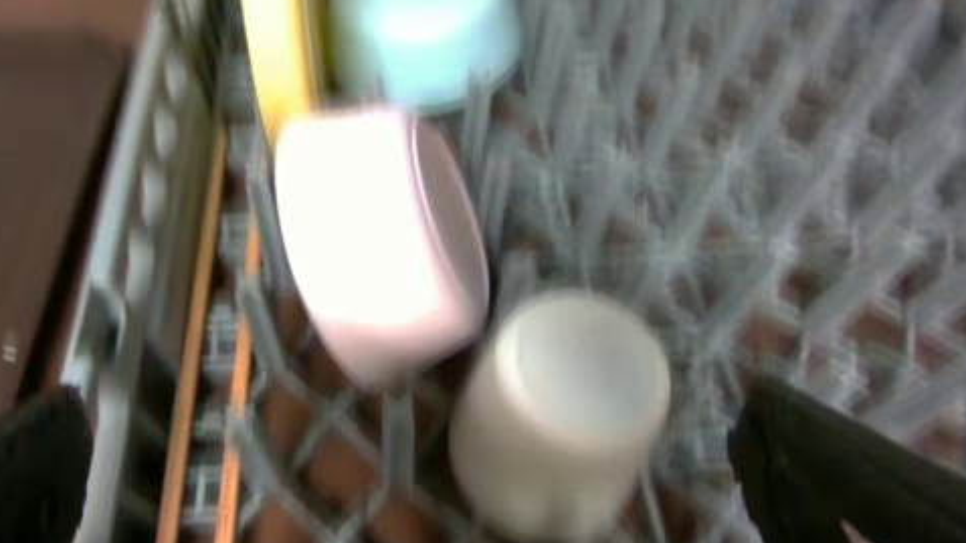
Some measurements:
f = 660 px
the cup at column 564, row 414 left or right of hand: Right.
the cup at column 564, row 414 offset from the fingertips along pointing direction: 0.08 metres.
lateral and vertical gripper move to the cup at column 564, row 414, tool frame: Right: 0.05 metres and down: 0.07 metres.
